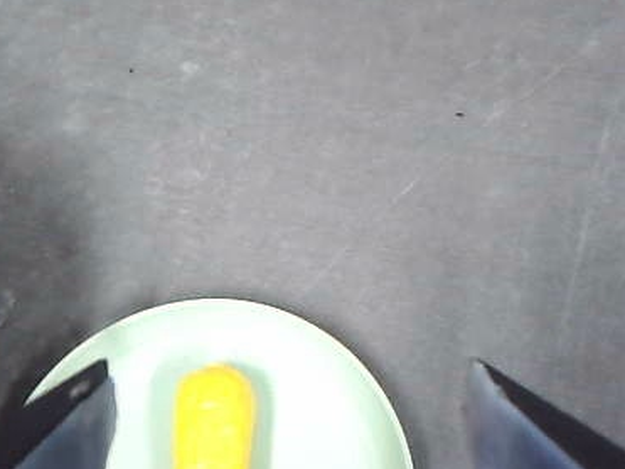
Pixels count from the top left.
1. Camera-to-pale green plate at pixel 354,452 range?
1: 59 cm
2: 91 cm
3: 38 cm
4: 141 cm
3
2. Camera-to-surface at 56,122 range?
1: 27 cm
2: 49 cm
2
3. Camera-to-surface at 342,147 range?
1: 49 cm
2: 395 cm
3: 197 cm
4: 98 cm
1
4. Camera-to-surface at 320,319 range?
1: 24 cm
2: 43 cm
3: 13 cm
4: 7 cm
2
5. Camera-to-surface at 331,120 range?
1: 50 cm
2: 28 cm
3: 90 cm
1
